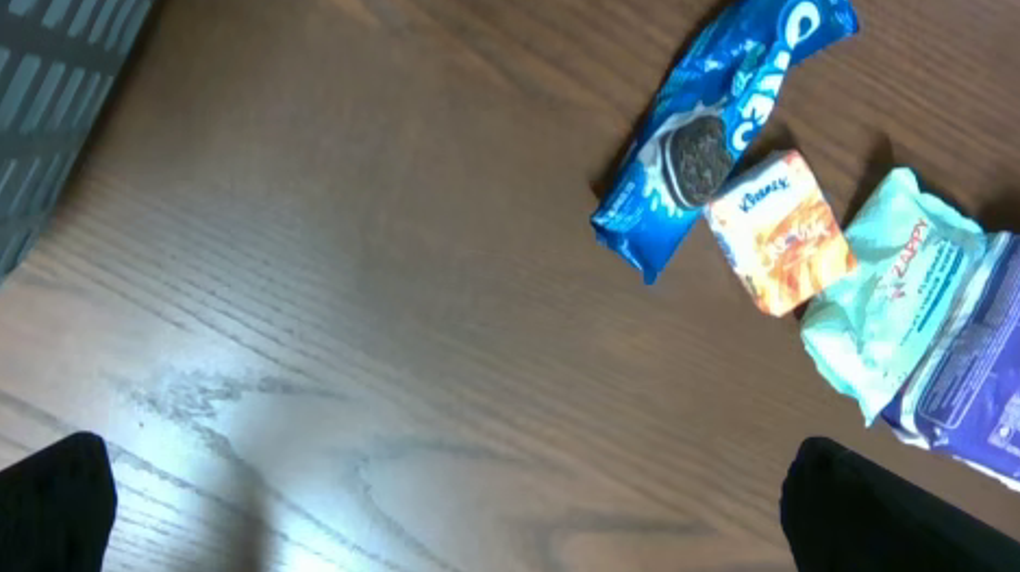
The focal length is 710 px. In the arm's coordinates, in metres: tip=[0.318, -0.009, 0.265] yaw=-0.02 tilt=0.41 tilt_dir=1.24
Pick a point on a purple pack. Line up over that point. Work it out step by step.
Purple pack: pixel (1016, 396)
Where the gripper would land: (370, 255)
Offset right in the picture: about 0.319 m
Offset up in the picture: about -0.065 m
Picture right, in the arm's axes = (cos(yaw), sin(yaw)) = (cos(-0.02), sin(-0.02)) = (1.000, -0.020)
Picture up, in the arm's axes = (-sin(yaw), cos(yaw)) = (0.020, 1.000)
Move = offset right * picture right + offset up * picture up = 0.319 * (1.000, -0.020) + (-0.065) * (0.020, 1.000) = (0.318, -0.071) m
New position = tip + move = (0.318, -0.009) + (0.318, -0.071) = (0.636, -0.080) m
Length of the move = sqrt(0.318^2 + (-0.071)^2) = 0.326 m
Lined up before moving (within 0.02 m)? 0.326 >= 0.02, so no
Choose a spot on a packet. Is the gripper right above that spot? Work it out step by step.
Packet: pixel (794, 16)
Where the gripper would land: (370, 255)
Offset right in the picture: about 0.203 m
Offset up in the picture: about 0.121 m
Picture right, in the arm's axes = (cos(yaw), sin(yaw)) = (cos(-0.02), sin(-0.02)) = (1.000, -0.020)
Picture up, in the arm's axes = (-sin(yaw), cos(yaw)) = (0.020, 1.000)
Move = offset right * picture right + offset up * picture up = 0.203 * (1.000, -0.020) + 0.121 * (0.020, 1.000) = (0.205, 0.117) m
New position = tip + move = (0.318, -0.009) + (0.205, 0.117) = (0.523, 0.108) m
Length of the move = sqrt(0.205^2 + 0.117^2) = 0.236 m
Lined up (within 0.02 m)? 0.236 >= 0.02, so no
